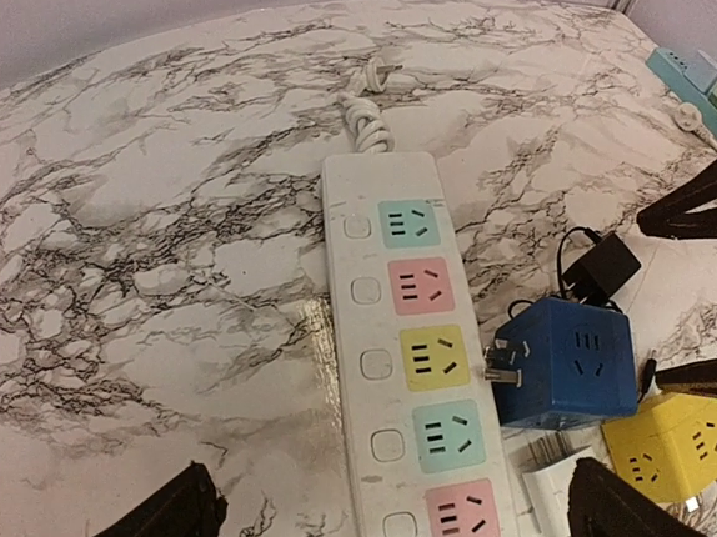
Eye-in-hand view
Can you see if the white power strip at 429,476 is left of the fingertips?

No.

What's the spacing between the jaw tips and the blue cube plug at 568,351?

5.2 inches.

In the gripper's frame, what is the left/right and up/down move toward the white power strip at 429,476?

0.7 inches to the right, then 3.2 inches down.

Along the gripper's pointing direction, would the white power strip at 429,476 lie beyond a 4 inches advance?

No.

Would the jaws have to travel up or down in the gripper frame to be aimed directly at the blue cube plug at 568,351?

Down.

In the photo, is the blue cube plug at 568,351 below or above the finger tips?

Above.

